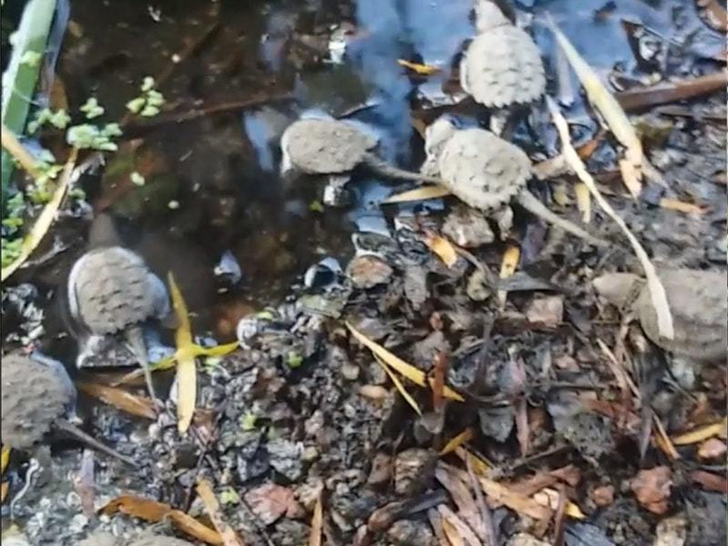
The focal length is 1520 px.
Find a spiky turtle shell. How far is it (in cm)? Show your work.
Pixel: (114, 290)
Edges: (68, 283), (168, 299)
Size in the image = √((168 − 68)² + (299 − 283)²) = 101 px
Actual size ≈ 3.1 cm
Distance = focal length × actual size ÷ size in the image = 1520 × 3.1 ÷ 101 = 46.7 cm
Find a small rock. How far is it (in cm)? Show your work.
Pixel: (270, 502)
Edges: (245, 501), (297, 503)
Size in the image = √((297 − 245)² + (503 − 501)²) = 52 px
Actual size ≈ 1.6 cm
Distance = focal length × actual size ÷ size in the image = 1520 × 1.6 ÷ 52 = 46.8 cm
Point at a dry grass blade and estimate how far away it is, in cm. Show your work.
Pixel: (609, 210)
Edges: (546, 99), (673, 337)
Size in the image = √((673 − 546)² + (337 − 99)²) = 270 px
Actual size ≈ 8.5 cm
Distance = focal length × actual size ÷ size in the image = 1520 × 8.5 ÷ 270 = 47.9 cm
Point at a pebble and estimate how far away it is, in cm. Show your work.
Pixel: (414, 470)
Edges: (400, 494), (426, 449)
Size in the image = √((426 − 400)² + (494 − 449)²) = 52 px
Actual size ≈ 1.6 cm
Distance = focal length × actual size ÷ size in the image = 1520 × 1.6 ÷ 52 = 46.8 cm
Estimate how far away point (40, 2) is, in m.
0.483
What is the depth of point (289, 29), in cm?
50.1
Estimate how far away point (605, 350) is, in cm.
47.0
